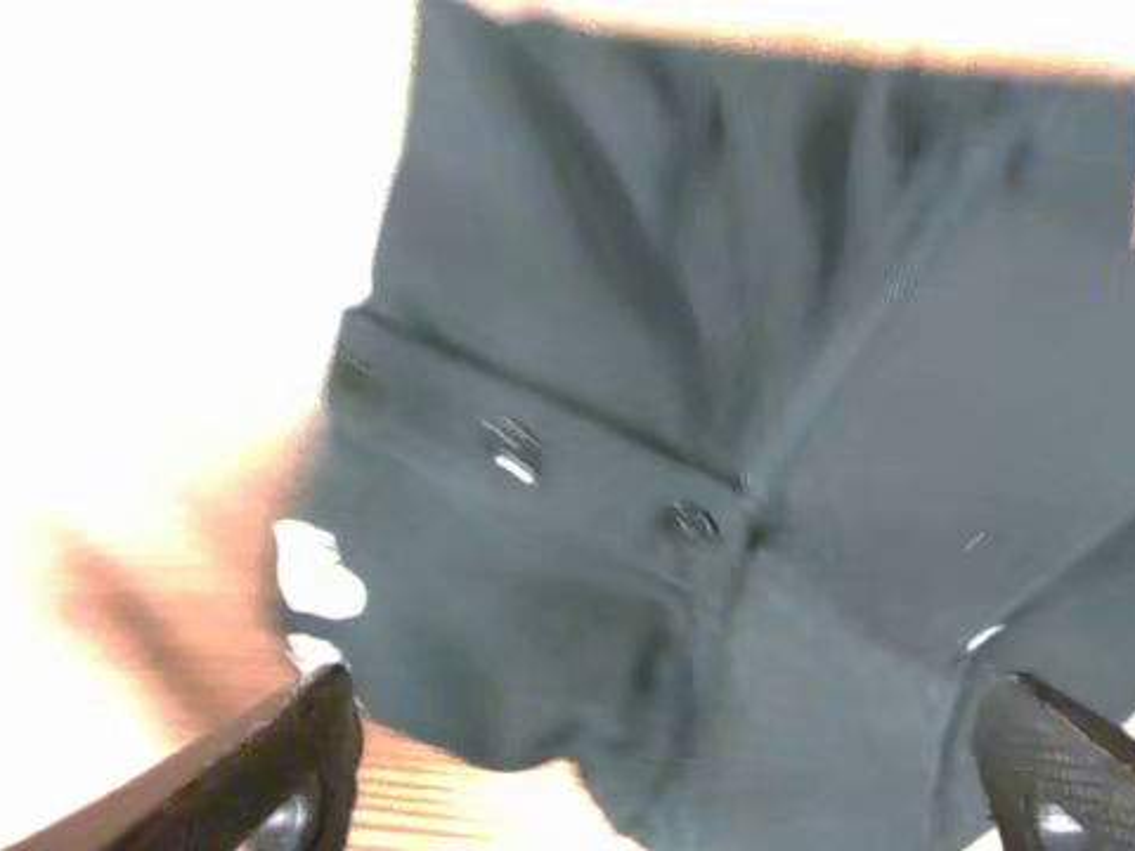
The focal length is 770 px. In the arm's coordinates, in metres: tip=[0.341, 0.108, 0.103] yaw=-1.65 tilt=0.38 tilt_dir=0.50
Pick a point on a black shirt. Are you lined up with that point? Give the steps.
Black shirt: at (741, 405)
Going straight down, the gripper lands at: (777, 510)
Error right in the image ≈ -0.010 m
Error up in the image ≈ 0.027 m
Image right, in the arm's axes = (cos(yaw), sin(yaw)) = (cos(-1.65), sin(-1.65)) = (-0.079, -0.997)
Image up, in the arm's axes = (-sin(yaw), cos(yaw)) = (0.997, -0.079)
Move = error right × image right + error up × image up = -0.010 × (-0.079, -0.997) + 0.027 × (0.997, -0.079) = (0.028, 0.008) m
New position = tip + move = (0.341, 0.108) + (0.028, 0.008) = (0.369, 0.116) m
Distance to move = √(0.028² + 0.008²) = 0.029 m
Lined up (within 0.02 m)? 0.029 ≥ 0.02, so no
